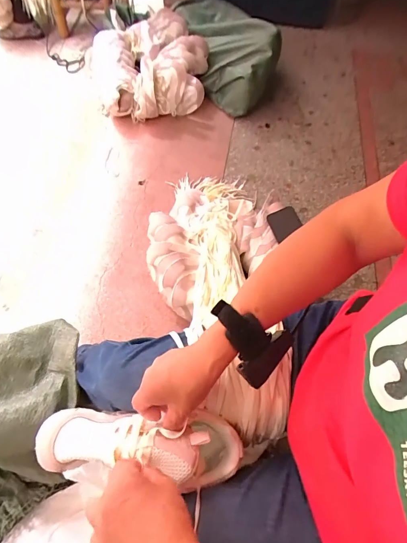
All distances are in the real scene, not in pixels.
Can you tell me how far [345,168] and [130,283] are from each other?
3.064 ft

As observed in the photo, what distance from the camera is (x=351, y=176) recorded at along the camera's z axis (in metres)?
1.22

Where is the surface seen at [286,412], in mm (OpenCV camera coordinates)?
(108, 183, 420)

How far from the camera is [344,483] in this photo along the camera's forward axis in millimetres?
285

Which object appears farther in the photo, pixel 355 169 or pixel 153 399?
pixel 355 169

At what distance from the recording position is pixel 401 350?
8.24 inches

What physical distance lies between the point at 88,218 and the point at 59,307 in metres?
0.33

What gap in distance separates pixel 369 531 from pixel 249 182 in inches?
42.52

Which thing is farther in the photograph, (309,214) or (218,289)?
(309,214)

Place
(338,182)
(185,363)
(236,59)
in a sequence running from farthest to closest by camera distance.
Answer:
(236,59) > (338,182) > (185,363)

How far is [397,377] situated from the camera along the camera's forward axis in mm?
211

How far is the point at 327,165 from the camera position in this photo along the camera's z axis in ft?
4.21

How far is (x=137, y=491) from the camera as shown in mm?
277

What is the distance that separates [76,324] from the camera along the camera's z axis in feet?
2.91

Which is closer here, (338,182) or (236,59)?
(338,182)

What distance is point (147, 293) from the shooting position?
3.126ft

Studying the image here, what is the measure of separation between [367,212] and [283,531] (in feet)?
1.13

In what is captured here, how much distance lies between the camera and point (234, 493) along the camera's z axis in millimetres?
380

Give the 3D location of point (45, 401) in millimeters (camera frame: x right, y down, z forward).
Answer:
(-263, 216, 533)

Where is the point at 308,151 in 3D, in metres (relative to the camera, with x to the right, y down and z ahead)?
(0.427, -0.491, 1.315)

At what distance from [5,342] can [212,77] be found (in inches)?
51.03

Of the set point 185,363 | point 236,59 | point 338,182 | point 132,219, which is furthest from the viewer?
point 236,59

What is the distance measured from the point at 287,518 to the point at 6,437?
439mm
